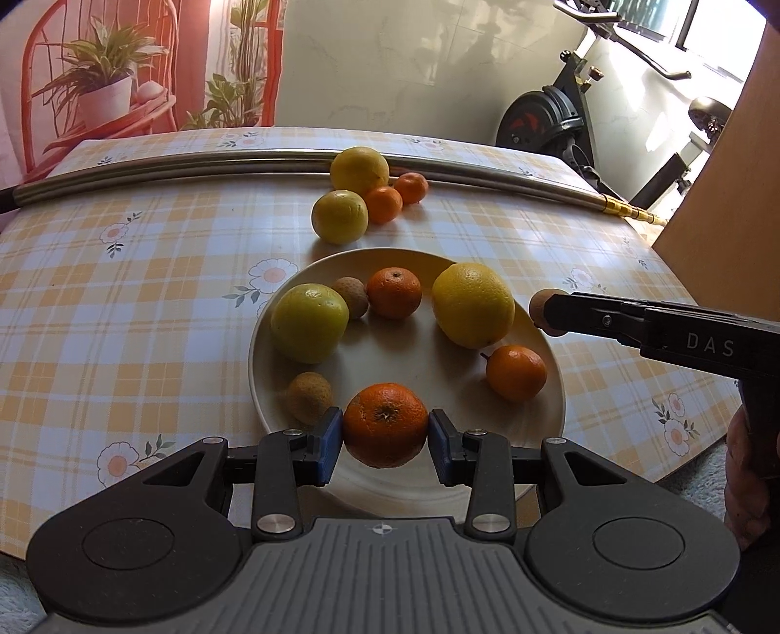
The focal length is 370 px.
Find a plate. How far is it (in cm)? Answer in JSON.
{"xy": [410, 353], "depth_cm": 24.3}
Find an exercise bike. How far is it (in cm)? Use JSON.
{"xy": [548, 122], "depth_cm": 106.3}
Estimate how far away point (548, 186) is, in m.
0.44
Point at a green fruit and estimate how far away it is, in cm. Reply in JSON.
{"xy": [310, 318], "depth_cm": 19.7}
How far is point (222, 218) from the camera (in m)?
0.30
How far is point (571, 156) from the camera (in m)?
0.80
